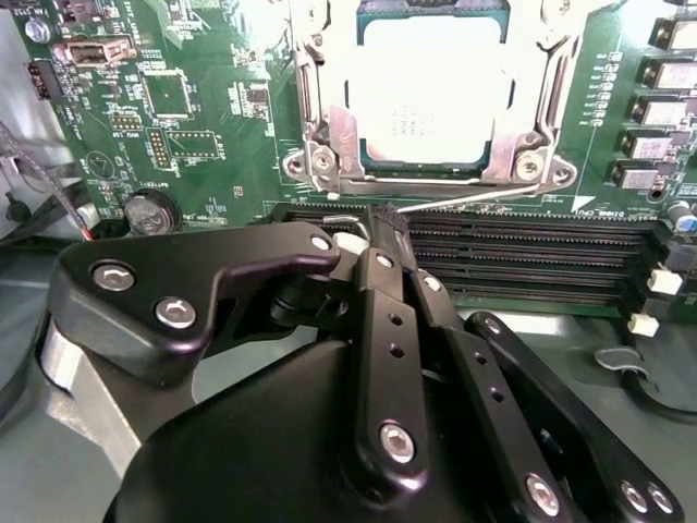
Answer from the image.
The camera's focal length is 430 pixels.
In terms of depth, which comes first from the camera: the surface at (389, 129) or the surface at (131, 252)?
surface at (131, 252)
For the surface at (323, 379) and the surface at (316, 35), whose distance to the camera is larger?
surface at (316, 35)
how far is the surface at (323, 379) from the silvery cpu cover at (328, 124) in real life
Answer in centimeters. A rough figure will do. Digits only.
9
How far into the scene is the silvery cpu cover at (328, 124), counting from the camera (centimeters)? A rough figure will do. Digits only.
14
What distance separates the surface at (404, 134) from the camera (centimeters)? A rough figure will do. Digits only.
14
